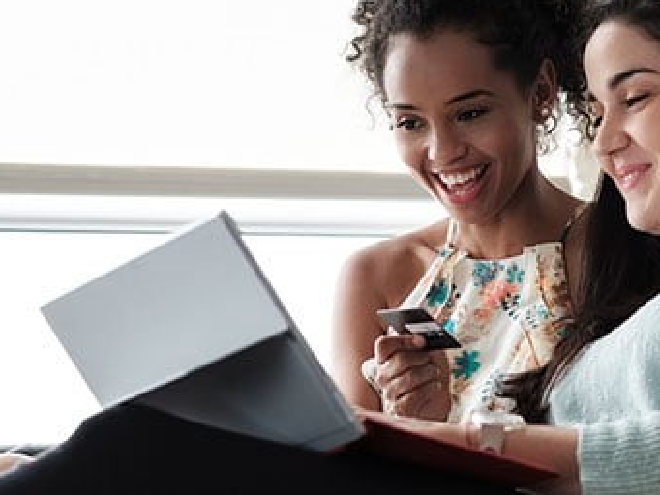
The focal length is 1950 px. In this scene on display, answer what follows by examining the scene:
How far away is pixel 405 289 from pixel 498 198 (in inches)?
7.9

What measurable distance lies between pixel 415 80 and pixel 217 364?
1.04 metres

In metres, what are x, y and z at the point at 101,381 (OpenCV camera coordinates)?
(-0.22, 0.13, 1.86)

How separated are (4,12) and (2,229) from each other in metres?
0.42

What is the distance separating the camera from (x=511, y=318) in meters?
2.58

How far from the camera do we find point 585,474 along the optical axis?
6.10ft

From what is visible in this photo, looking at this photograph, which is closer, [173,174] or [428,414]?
[428,414]

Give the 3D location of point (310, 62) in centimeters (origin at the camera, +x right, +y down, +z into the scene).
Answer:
(-4, -37, 389)

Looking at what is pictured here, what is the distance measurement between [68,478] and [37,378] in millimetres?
2000

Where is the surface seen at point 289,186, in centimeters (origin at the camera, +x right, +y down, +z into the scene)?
(-8, -12, 374)

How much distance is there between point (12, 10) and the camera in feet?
12.4

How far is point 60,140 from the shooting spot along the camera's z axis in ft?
12.2

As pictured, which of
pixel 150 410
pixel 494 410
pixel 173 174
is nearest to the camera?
pixel 150 410

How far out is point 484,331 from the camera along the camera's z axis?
8.51 feet

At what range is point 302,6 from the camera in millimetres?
3896

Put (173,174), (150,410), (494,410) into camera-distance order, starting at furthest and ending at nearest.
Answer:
(173,174)
(494,410)
(150,410)

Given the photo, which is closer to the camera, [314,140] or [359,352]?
[359,352]

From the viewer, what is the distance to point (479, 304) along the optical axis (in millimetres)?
2629

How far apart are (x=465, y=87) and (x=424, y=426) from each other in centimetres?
82

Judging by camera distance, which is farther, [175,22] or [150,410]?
[175,22]

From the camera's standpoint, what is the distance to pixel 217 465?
164 centimetres

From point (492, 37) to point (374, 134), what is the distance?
119cm

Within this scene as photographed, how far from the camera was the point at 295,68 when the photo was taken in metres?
3.88
